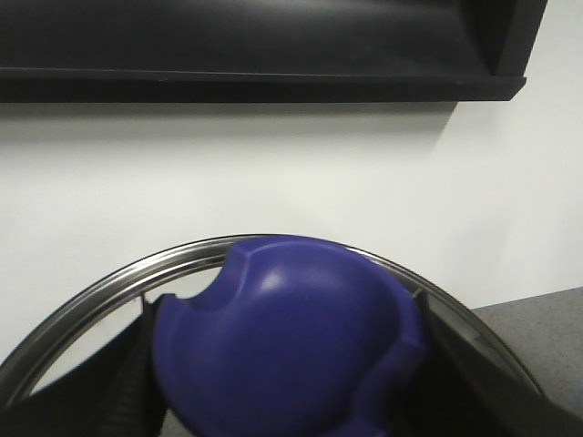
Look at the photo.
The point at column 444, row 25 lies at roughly 15.7 inches from the camera.
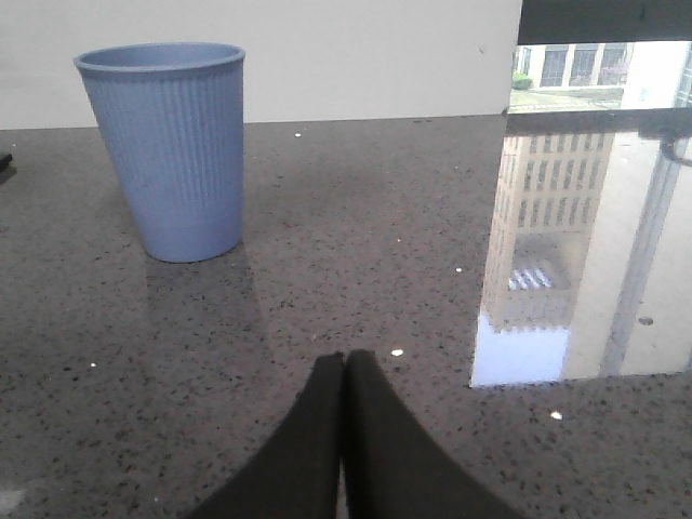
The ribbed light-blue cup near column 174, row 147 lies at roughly 10.1 inches from the camera.
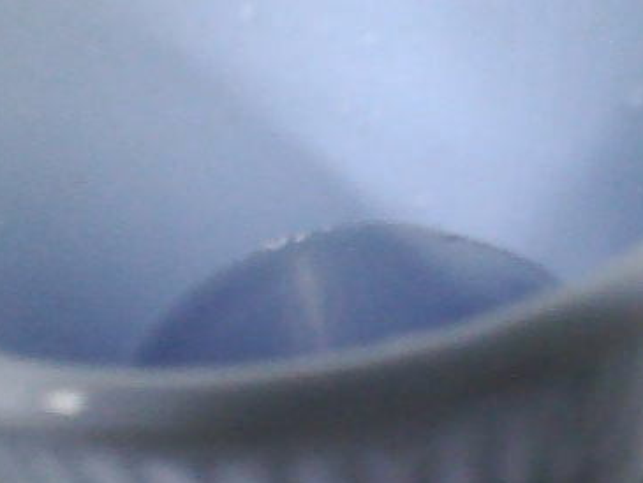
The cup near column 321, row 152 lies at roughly 5.1 inches from the camera.
